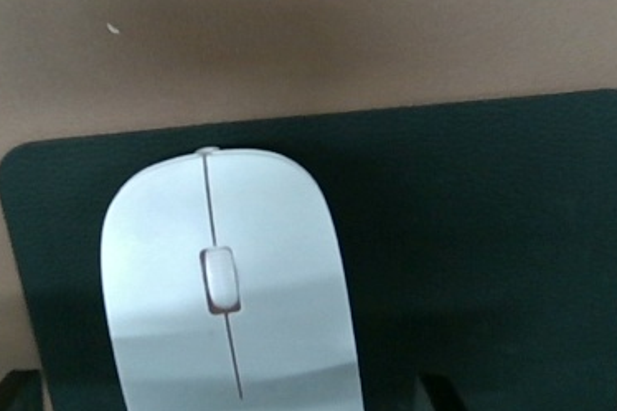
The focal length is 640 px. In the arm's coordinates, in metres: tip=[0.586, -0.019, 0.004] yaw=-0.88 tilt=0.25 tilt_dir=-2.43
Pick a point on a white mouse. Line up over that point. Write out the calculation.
White mouse: at (233, 332)
Spot straight below the gripper: (230, 389)
Gap right in the image ≈ 0.002 m
Gap up in the image ≈ 0.021 m
Image right, in the arm's axes = (cos(yaw), sin(yaw)) = (cos(-0.88), sin(-0.88)) = (0.637, -0.771)
Image up, in the arm's axes = (-sin(yaw), cos(yaw)) = (0.771, 0.637)
Move = gap right × image right + gap up × image up = 0.002 × (0.637, -0.771) + 0.021 × (0.771, 0.637) = (0.017, 0.012) m
Target = tip + move = (0.586, -0.019) + (0.017, 0.012) = (0.603, -0.007) m
Distance to move = √(0.017² + 0.012²) = 0.021 m
Lined up before moving (within 0.02 m)? 0.021 ≥ 0.02, so no
